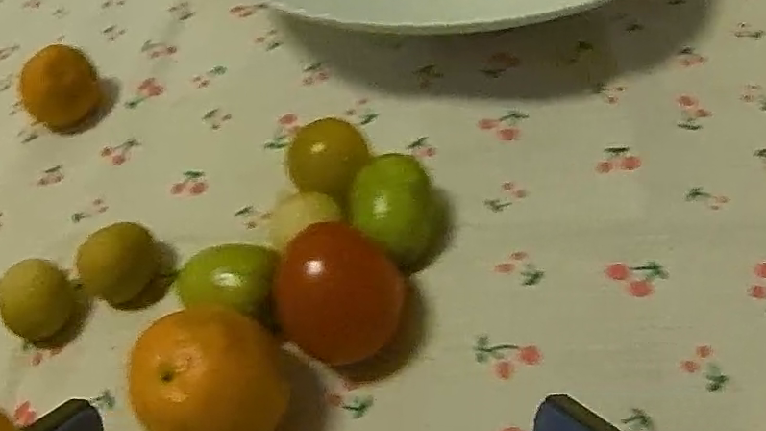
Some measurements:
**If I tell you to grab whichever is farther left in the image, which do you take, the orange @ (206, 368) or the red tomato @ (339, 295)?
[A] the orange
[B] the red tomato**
[A] the orange

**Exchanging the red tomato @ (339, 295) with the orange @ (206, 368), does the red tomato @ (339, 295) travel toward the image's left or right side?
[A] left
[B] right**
[A] left

